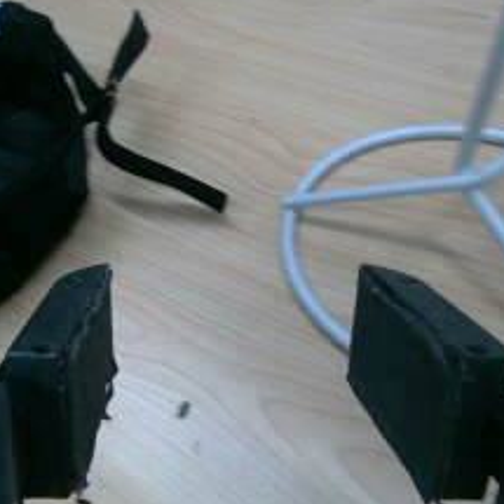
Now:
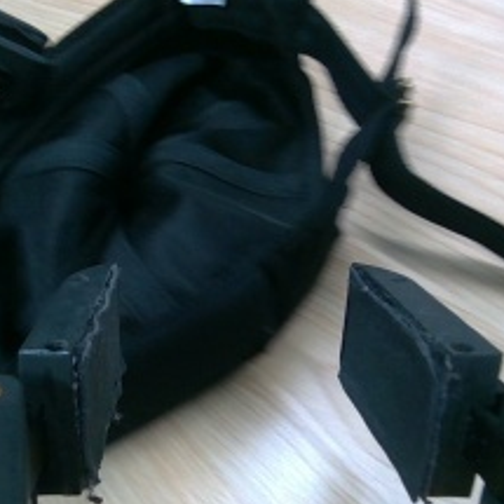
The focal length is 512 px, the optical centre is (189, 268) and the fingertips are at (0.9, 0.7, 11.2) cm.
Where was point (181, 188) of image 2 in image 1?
out of view
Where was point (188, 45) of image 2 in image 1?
out of view
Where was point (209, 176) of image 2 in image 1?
out of view
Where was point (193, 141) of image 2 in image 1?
out of view
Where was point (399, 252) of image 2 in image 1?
[132, 204]
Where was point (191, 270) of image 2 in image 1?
out of view
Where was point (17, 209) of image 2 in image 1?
out of view
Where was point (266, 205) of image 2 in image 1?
[31, 181]
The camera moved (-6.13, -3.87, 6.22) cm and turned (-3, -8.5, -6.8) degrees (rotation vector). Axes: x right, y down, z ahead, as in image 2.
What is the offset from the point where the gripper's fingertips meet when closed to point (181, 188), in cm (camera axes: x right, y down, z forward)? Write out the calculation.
Same point in image 1: out of view, so can't triangulate
Depth ≈ 19.6 cm
Right of the camera = (x - centre x) · depth / focal length = (181 - 189) · 19.6 / 512 = -0.3 cm
Down from the camera = (y - centre y) · depth / focal length = (188 - 268) · 19.6 / 512 = -3.1 cm
From the fingertips = (right, down, depth) - fingertips = (-0.3, -3.1, 19.6) - (0.9, 0.7, 11.2) = (-1.2, -3.8, 8.4) cm
Is that point where the fingertips would close? no
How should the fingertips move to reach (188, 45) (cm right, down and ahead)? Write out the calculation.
Same point in image 1: out of view, so can't triangulate
Depth ≈ 25.0 cm
Right of the camera = (x - centre x) · depth / focal length = (188 - 189) · 25.0 / 512 = 0.0 cm
Down from the camera = (y - centre y) · depth / focal length = (45 - 268) · 25.0 / 512 = -10.9 cm
From the fingertips = (right, down, depth) - fingertips = (0.0, -10.9, 25.0) - (0.9, 0.7, 11.2) = (-0.9, -11.6, 13.8) cm
Is that point where the fingertips would close? no
